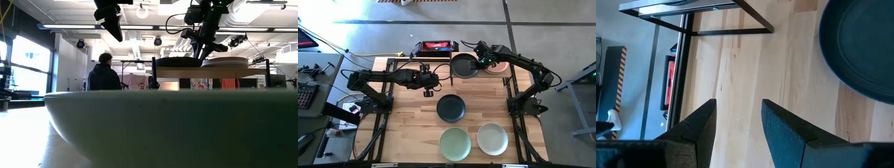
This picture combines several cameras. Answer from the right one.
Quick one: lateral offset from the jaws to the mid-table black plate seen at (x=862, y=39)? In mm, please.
Right: 187 millimeters.
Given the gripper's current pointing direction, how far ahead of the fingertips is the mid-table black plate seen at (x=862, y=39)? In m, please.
0.15 meters.
